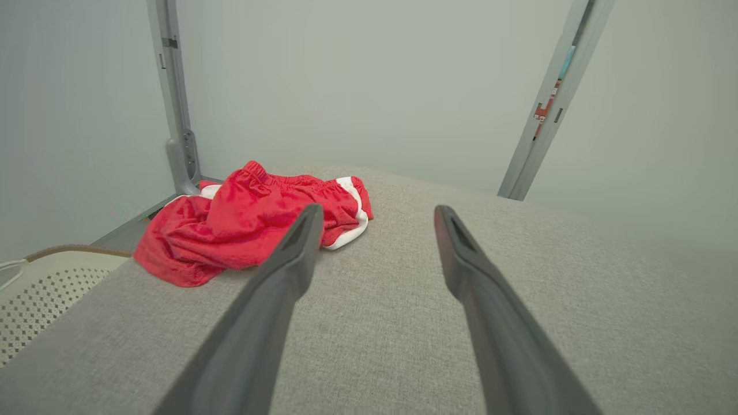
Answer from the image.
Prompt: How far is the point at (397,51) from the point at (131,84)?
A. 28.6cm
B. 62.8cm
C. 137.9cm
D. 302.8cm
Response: B

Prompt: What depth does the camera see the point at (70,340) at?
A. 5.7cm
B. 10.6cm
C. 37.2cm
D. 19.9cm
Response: D

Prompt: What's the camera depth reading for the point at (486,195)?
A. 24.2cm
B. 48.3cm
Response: B

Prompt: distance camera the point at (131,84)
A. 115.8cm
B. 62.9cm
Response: B

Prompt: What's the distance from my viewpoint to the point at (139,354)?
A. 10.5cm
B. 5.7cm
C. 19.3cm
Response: C

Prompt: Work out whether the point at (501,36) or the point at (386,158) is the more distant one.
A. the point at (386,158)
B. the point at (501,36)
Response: A

